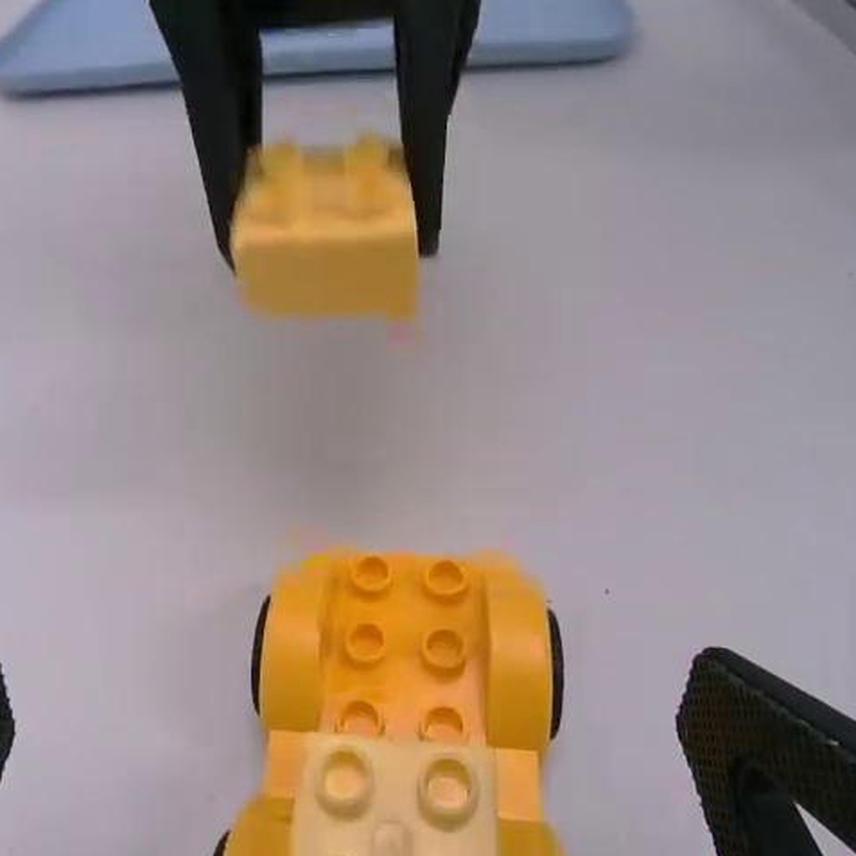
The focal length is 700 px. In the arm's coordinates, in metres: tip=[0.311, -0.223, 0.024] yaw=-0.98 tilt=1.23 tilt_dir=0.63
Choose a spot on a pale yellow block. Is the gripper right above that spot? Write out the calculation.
Pale yellow block: pixel (395, 810)
Going straight down, the gripper lands at: (367, 759)
Error right in the image ≈ 0.004 m
Error up in the image ≈ -0.007 m
Image right, in the arm's axes = (cos(yaw), sin(yaw)) = (cos(-0.98), sin(-0.98)) = (0.557, -0.830)
Image up, in the arm's axes = (-sin(yaw), cos(yaw)) = (0.830, 0.557)
Move = error right * image right + error up * image up = 0.004 * (0.557, -0.830) + (-0.007) * (0.830, 0.557) = (-0.004, -0.007) m
Goal = tip + move = (0.311, -0.223) + (-0.004, -0.007) = (0.307, -0.230) m
Distance to move = sqrt((-0.004)^2 + (-0.007)^2) = 0.008 m
Lined up (within 0.02 m)? 0.008 < 0.02, so yes
